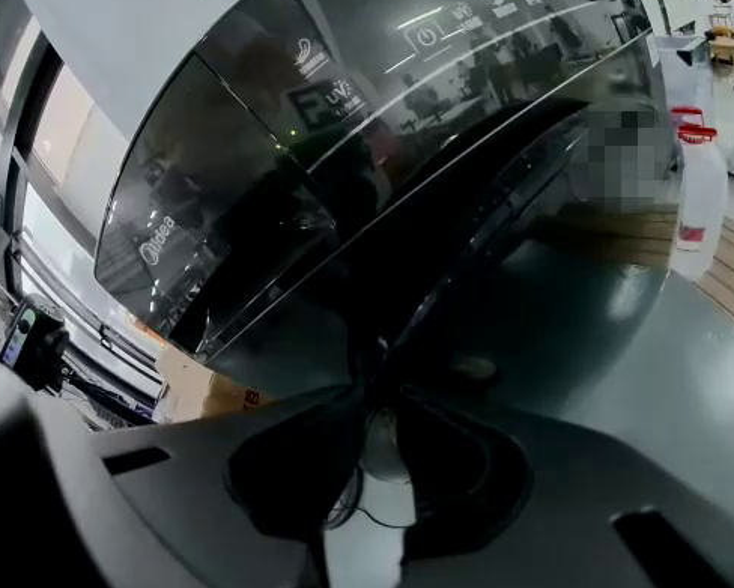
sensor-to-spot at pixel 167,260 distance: 12 cm
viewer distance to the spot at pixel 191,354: 18 cm
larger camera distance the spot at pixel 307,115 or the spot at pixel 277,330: the spot at pixel 277,330
